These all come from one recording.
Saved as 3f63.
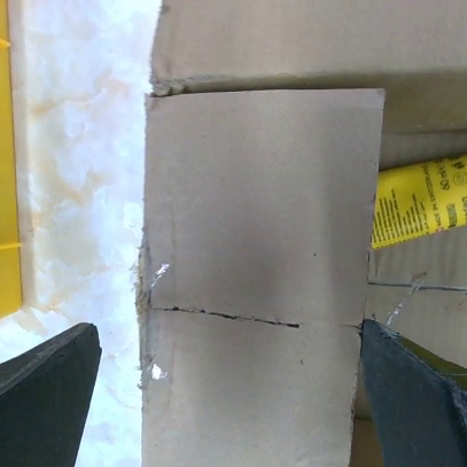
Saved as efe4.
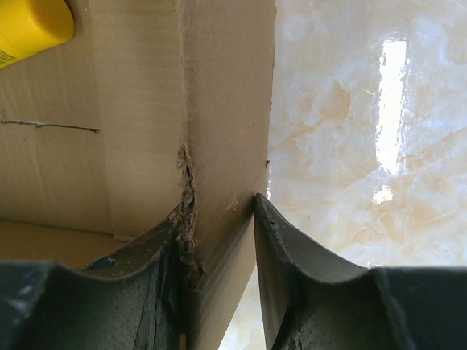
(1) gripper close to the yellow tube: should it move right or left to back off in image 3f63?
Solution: left
